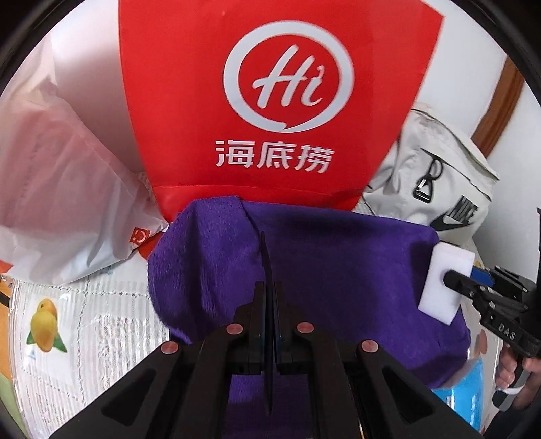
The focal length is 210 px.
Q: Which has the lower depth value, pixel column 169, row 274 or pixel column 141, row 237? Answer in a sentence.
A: Pixel column 169, row 274 is closest.
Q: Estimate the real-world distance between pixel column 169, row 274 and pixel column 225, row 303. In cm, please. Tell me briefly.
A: Roughly 5.7 cm in a straight line.
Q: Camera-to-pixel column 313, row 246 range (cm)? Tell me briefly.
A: Estimated at 22.2 cm.
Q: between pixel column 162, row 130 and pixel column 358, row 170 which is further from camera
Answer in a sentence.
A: Pixel column 358, row 170 is further.
